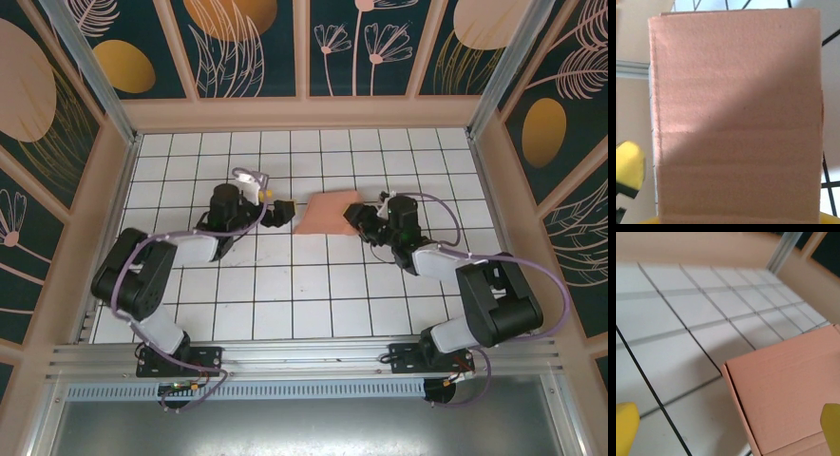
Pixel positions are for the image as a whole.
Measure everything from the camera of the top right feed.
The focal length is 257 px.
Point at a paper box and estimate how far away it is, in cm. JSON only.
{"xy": [736, 133], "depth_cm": 6.0}
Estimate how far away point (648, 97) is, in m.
0.84
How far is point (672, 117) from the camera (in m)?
0.06
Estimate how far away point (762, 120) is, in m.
0.06
